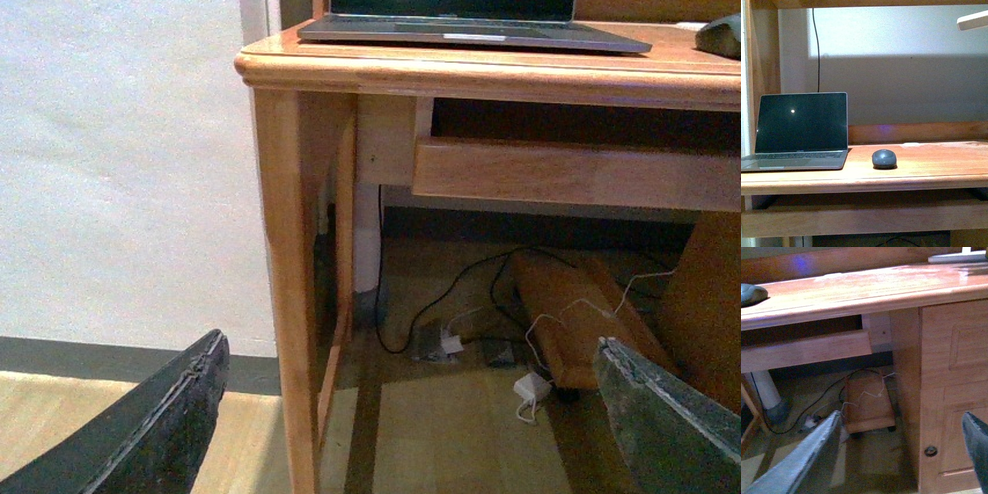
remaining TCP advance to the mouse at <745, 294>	34 cm
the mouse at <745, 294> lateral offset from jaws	27 cm to the left
